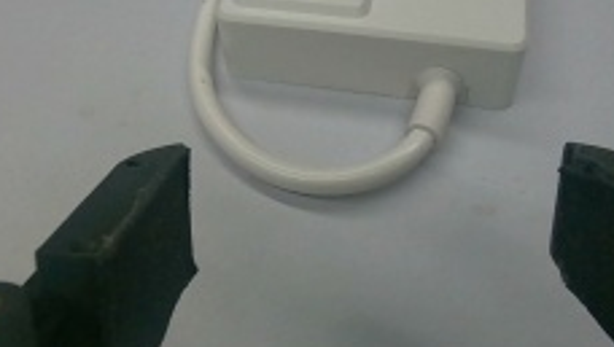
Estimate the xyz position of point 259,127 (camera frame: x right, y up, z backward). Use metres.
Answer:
(-0.014, 0.014, -0.171)

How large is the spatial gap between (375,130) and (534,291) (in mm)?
61

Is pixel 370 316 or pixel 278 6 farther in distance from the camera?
pixel 278 6

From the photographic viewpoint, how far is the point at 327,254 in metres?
0.148

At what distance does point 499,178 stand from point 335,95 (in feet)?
0.176

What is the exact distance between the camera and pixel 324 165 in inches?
6.40

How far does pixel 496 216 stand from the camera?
15.1 cm

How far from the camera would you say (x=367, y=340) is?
0.136 meters

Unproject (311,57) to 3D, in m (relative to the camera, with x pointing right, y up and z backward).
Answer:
(0.001, 0.034, -0.168)

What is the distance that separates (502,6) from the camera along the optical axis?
158mm

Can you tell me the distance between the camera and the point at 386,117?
0.559 ft

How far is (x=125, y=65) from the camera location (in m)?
0.188

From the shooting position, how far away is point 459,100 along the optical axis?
0.168 metres

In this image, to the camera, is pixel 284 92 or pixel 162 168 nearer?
pixel 162 168

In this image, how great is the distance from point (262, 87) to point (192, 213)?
0.046 m

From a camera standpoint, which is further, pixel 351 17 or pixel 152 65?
pixel 152 65

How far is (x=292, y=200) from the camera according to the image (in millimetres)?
157

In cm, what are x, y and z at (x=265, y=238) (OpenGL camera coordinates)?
(-1.1, -1.6, -15.2)

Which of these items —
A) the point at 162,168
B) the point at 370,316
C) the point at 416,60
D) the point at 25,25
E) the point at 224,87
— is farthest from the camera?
the point at 25,25

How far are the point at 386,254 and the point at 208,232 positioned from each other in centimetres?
4.6

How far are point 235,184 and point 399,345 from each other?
2.38 inches

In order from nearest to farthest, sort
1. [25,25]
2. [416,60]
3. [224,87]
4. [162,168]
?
1. [162,168]
2. [416,60]
3. [224,87]
4. [25,25]

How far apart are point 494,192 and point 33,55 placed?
0.152m
